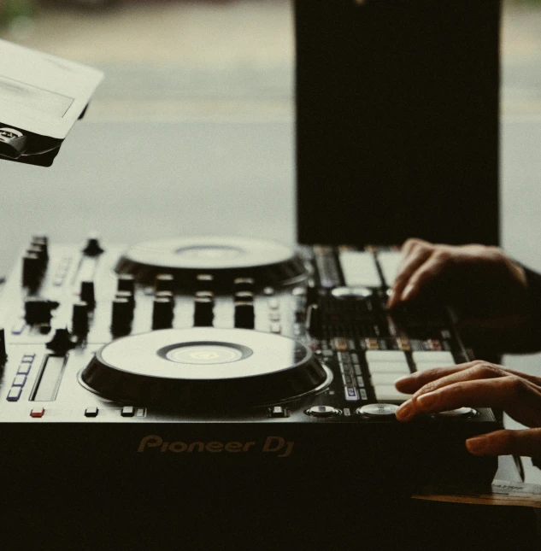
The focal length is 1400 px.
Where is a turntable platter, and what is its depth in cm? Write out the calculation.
Pixel: (204, 368)
Opposite edges: (83, 370), (326, 368)
Size in pixels = √((326 - 83)² + (370 - 368)²) = 243 px
True size ≈ 19.5 cm
Distance = focal length × true size / size in pixels = 1400 × 19.5 / 243 = 112.3 cm
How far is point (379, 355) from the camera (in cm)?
121.2
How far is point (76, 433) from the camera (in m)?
1.037
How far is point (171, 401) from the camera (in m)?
1.071
